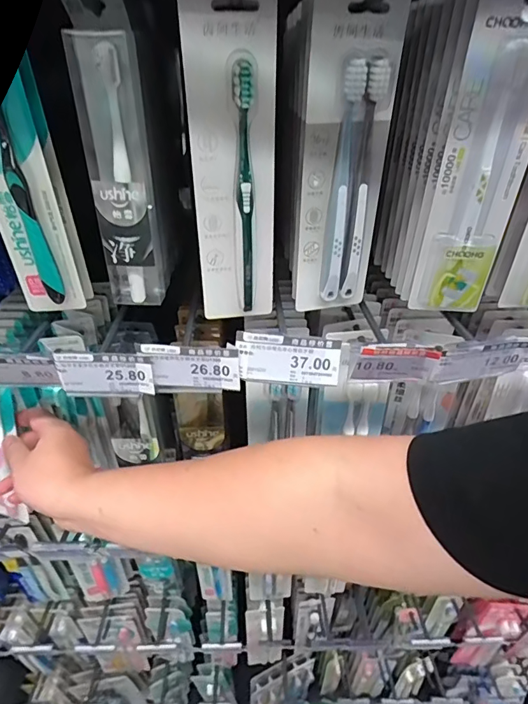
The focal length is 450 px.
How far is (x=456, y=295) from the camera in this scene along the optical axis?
386 mm

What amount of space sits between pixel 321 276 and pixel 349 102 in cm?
14.0

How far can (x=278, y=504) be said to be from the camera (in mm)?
318

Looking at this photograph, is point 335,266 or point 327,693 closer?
point 335,266

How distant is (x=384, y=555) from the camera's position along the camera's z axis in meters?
0.289

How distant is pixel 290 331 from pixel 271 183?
0.524 ft

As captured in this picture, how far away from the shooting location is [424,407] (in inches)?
19.70

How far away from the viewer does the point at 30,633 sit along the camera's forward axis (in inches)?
30.42

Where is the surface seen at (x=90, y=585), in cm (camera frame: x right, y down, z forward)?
(-26.6, 35.8, 68.8)

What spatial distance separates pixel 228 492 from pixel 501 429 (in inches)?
7.46

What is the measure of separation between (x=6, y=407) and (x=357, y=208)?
1.325 feet

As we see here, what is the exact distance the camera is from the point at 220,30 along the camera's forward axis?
28.8 cm

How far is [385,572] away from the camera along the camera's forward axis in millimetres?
292

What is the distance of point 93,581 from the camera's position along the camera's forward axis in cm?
68.7

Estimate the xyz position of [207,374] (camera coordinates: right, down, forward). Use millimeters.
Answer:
(-47, 19, 376)

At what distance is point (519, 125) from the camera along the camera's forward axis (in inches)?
12.58

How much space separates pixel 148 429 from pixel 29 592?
41.5 cm

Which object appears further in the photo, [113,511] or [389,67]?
[113,511]

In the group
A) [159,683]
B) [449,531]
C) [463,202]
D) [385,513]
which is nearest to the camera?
[449,531]

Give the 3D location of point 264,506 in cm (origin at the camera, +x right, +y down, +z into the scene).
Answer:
(0.0, 11.1, 32.1)

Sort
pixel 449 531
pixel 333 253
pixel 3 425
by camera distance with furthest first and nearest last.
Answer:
1. pixel 3 425
2. pixel 333 253
3. pixel 449 531

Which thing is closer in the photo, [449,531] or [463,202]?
[449,531]

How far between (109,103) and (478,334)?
0.438 m
